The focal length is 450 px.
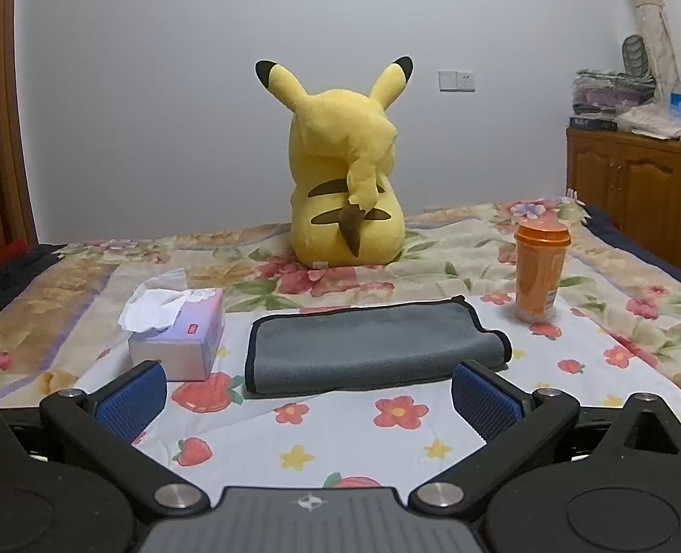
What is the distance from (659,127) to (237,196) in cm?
175.6

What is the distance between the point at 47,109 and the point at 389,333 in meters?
1.88

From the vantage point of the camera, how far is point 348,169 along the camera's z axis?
84.1 centimetres

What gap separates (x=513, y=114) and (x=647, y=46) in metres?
0.77

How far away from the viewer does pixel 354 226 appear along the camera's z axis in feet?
2.73

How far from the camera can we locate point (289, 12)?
1600 mm

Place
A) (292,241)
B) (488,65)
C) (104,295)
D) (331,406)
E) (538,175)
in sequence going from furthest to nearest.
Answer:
(538,175), (488,65), (292,241), (104,295), (331,406)

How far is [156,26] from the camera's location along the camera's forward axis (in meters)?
1.53

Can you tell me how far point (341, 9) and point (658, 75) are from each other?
1.45 meters

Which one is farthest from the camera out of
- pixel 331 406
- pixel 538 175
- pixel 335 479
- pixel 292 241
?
pixel 538 175

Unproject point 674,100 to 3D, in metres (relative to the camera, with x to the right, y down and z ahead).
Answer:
(1.435, -0.724, 1.375)

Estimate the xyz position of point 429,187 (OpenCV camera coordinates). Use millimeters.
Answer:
(401, -398, 1939)

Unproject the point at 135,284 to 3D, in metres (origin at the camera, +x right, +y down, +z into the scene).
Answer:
(-0.407, 0.017, 0.817)

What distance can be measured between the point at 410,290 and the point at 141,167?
1456 mm

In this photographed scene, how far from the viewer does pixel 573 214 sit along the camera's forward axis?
1.12m

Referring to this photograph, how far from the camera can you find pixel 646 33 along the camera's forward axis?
1409 millimetres

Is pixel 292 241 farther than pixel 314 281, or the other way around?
pixel 292 241

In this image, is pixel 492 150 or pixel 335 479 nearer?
pixel 335 479

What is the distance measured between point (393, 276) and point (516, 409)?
72.1 cm

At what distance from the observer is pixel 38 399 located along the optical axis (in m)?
0.44

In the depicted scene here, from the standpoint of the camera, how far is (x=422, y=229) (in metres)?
1.09

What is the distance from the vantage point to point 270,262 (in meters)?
0.95

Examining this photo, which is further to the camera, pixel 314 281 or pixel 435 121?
pixel 435 121
